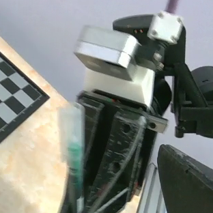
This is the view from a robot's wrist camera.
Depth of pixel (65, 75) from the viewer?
76.0 cm, roughly.
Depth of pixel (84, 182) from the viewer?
23.9 cm, roughly.
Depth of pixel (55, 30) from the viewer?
72.8 cm, roughly.
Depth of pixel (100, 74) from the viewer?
24.9 cm, roughly.
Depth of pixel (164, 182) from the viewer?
14.0 cm, roughly.
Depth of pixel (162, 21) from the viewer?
22.0 cm, roughly.
